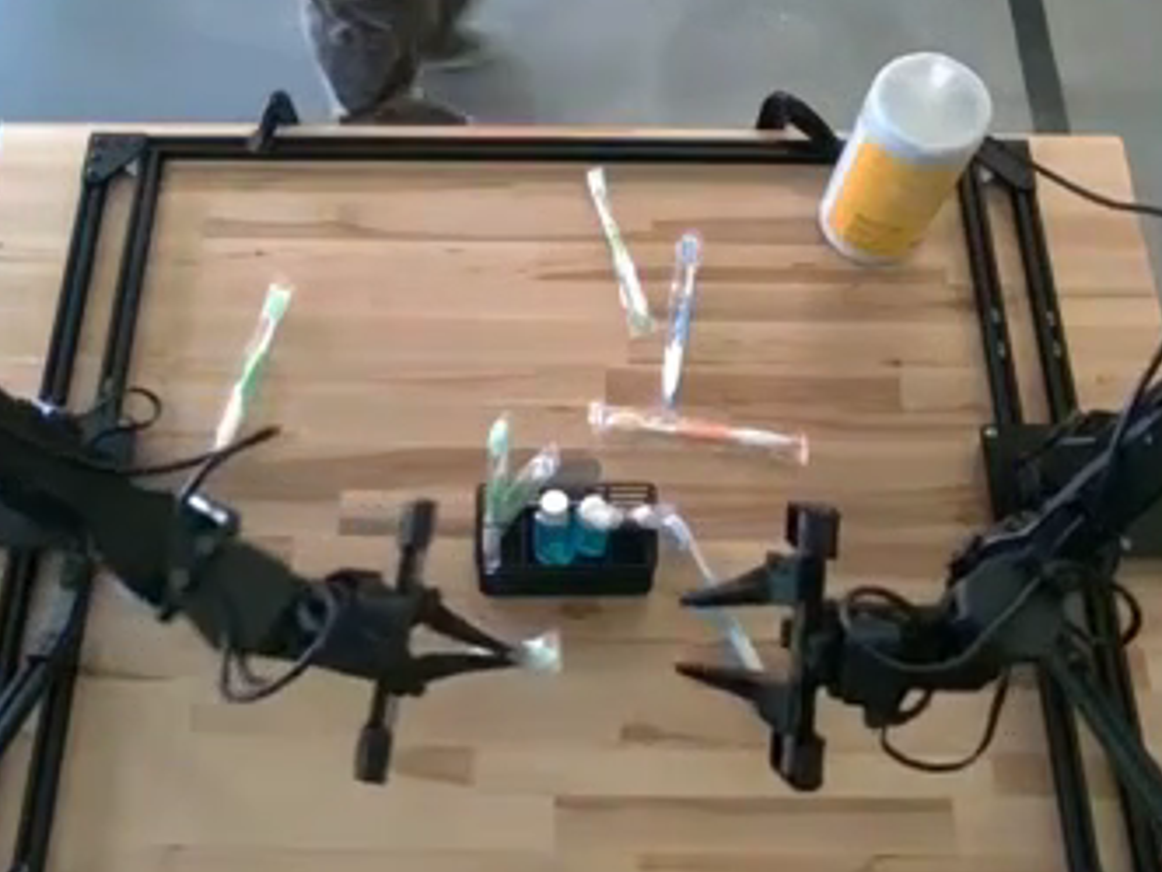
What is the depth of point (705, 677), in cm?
72.1
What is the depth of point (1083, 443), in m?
0.89
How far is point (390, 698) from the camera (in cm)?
72.2
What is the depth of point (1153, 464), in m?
0.69
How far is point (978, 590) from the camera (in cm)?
67.1
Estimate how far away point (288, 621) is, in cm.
70.6
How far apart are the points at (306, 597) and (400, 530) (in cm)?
7.3
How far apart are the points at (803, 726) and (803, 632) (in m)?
0.06
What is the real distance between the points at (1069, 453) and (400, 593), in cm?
54.5
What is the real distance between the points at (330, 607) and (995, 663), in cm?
41.2
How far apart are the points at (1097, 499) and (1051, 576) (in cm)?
7.1
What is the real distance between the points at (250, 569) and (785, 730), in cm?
35.0
